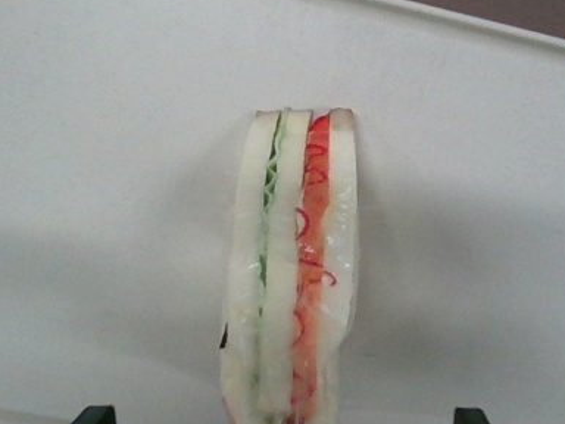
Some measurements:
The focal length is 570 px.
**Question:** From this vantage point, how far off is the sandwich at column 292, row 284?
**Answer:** 21.4cm

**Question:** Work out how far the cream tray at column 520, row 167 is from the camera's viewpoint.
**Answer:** 26.6cm

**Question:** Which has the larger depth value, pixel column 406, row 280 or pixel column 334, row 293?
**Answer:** pixel column 406, row 280

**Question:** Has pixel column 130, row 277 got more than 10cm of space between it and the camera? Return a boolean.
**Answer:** true

